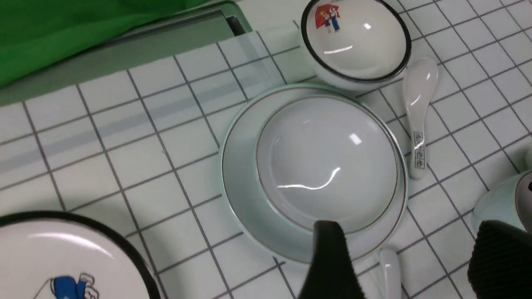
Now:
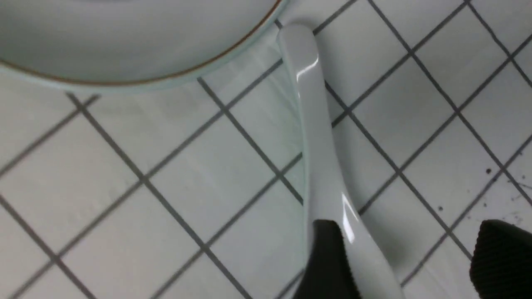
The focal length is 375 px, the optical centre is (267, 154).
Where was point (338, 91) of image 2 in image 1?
[405, 289]
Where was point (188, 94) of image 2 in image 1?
hidden
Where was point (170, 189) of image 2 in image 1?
out of view
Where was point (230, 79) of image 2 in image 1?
hidden
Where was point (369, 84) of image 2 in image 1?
[423, 288]
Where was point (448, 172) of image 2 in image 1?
out of view
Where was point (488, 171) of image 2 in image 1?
out of view
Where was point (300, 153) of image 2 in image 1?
out of view
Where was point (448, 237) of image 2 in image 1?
out of view
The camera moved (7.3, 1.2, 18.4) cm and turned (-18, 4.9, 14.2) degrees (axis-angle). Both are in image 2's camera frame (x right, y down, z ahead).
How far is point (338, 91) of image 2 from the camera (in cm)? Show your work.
In image 1: (405, 289)
Lens distortion: small
Without the rotation = (405, 289) rotated by (18, -4.9, -14.2) degrees = (377, 134)
Shift in y = 134 − 91 = 43 px
Pixels from centre = 134 − 154 = -20 px
Depth = (focal length × move down − pixels from centre × move ahead) ÷ shift = (375 × 1.2 − (-20) × 18.4) ÷ 43 = (450 − (-368)) ÷ 43 = 818 ÷ 43 = 19.0 cm
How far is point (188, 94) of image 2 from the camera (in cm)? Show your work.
In image 1: hidden, so can't triangulate
Depth ≈ 17.4 cm
